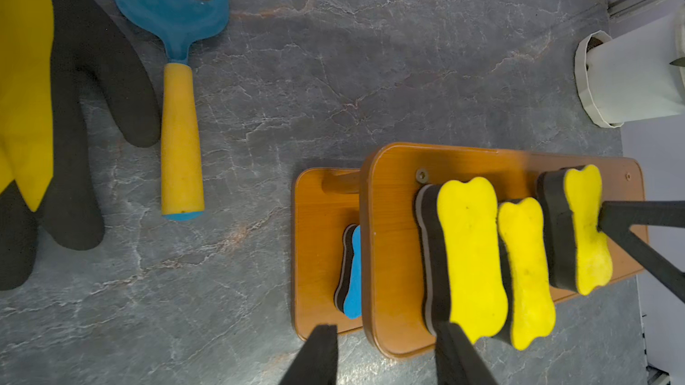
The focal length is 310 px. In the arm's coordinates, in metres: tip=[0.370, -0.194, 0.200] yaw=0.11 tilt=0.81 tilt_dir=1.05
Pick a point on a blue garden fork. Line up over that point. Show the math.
Blue garden fork: at (182, 18)
Spot straight below the gripper: (381, 340)
Gap right in the image ≈ -0.069 m
Gap up in the image ≈ 0.171 m
Image right, in the arm's axes = (cos(yaw), sin(yaw)) = (cos(0.11), sin(0.11)) = (0.994, 0.110)
Image up, in the arm's axes = (-sin(yaw), cos(yaw)) = (-0.110, 0.994)
Move = gap right * image right + gap up * image up = -0.069 * (0.994, 0.110) + 0.171 * (-0.110, 0.994) = (-0.087, 0.162) m
New position = tip + move = (0.370, -0.194) + (-0.087, 0.162) = (0.283, -0.032) m
Distance to move = sqrt((-0.087)^2 + 0.162^2) = 0.184 m
Already lined up (within 0.02 m)? 0.184 >= 0.02, so no
